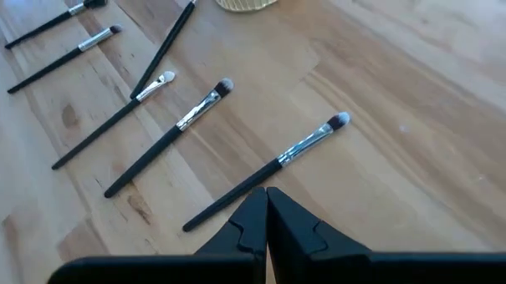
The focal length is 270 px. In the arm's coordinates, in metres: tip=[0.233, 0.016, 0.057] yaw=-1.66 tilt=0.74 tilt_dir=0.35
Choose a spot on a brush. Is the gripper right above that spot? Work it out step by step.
Brush: at (263, 170)
Going straight down, the gripper lands at: (300, 211)
Offset right in the image ≈ -0.023 m
Offset up in the image ≈ 0.027 m
Image right, in the arm's axes = (cos(yaw), sin(yaw)) = (cos(-1.66), sin(-1.66)) = (-0.089, -0.996)
Image up, in the arm's axes = (-sin(yaw), cos(yaw)) = (0.996, -0.089)
Move = offset right · image right + offset up · image up = -0.023 · (-0.089, -0.996) + 0.027 · (0.996, -0.089) = (0.029, 0.021) m
Target = tip + move = (0.233, 0.016) + (0.029, 0.021) = (0.262, 0.037) m
Distance to move = √(0.029² + 0.021²) = 0.036 m
Lined up (within 0.02 m)? 0.036 ≥ 0.02, so no
